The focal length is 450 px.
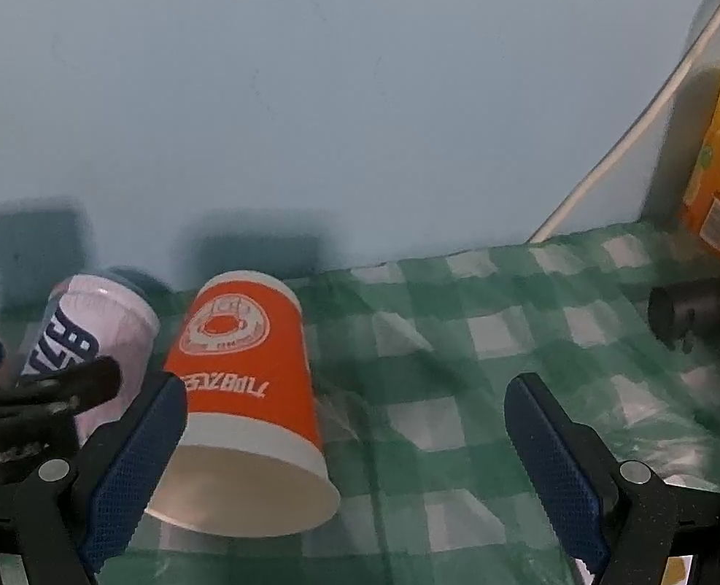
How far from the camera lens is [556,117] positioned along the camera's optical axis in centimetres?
23.9

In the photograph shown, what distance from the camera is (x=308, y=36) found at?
7.55 inches

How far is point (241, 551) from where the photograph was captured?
0.178 m

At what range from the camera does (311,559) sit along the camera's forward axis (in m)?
0.175

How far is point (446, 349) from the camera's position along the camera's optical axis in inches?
9.77

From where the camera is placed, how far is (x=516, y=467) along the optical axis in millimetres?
196

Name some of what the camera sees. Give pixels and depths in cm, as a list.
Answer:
- orange cup (242, 371): 16.1 cm

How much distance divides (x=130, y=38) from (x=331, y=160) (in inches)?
5.12

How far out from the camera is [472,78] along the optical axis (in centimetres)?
21.8

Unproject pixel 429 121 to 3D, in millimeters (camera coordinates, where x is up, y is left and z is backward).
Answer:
(94, -39, -234)

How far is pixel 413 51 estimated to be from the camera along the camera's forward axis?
0.203m

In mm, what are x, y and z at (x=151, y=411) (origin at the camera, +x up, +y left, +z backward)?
(-27, 46, -91)

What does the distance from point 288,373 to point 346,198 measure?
0.419ft

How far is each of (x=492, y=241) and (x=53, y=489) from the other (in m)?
0.295

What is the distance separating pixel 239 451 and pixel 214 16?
0.617 ft

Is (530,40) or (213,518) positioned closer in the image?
(213,518)

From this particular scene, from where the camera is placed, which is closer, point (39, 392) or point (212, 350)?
point (39, 392)

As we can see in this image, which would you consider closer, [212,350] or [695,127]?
[212,350]
